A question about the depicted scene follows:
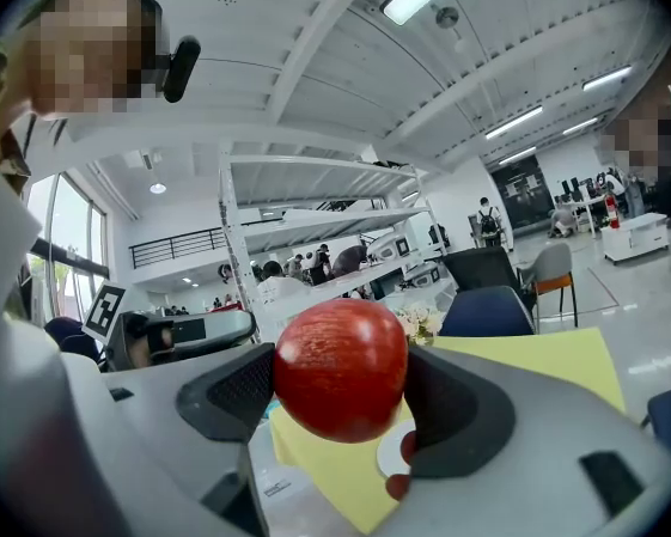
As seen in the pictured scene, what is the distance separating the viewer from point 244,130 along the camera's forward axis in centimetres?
137.3

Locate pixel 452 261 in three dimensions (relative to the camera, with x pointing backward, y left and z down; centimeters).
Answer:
(-113.4, -82.0, -4.3)

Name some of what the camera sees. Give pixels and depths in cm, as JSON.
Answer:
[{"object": "apple", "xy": [342, 366], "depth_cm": 7.3}]

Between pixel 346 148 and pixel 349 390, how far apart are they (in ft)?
9.031

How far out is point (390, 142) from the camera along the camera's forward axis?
99.50 inches

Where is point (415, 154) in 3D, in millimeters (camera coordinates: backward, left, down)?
(-3174, -1670, -2352)

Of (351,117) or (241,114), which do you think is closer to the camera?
(241,114)

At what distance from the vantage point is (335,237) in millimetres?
1849

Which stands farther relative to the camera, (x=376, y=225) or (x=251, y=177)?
(x=376, y=225)

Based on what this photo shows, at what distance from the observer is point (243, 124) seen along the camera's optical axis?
1300 millimetres

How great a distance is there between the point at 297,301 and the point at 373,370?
2.923 feet

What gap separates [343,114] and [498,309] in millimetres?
2530

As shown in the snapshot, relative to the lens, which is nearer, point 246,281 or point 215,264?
point 246,281

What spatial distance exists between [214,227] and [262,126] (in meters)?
5.859

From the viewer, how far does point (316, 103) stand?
1568 millimetres

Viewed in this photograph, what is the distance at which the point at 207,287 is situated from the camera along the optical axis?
23.065ft

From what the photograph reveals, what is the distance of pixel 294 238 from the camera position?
1.398 m

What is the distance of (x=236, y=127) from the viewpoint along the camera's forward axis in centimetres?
128.8
